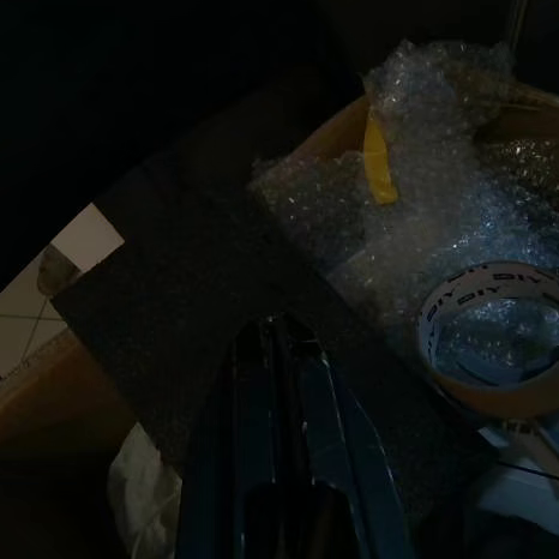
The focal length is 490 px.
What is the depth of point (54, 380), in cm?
33.1
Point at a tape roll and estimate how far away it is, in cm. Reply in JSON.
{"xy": [496, 280], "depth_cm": 28.4}
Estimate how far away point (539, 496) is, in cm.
23.5
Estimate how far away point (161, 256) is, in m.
0.31
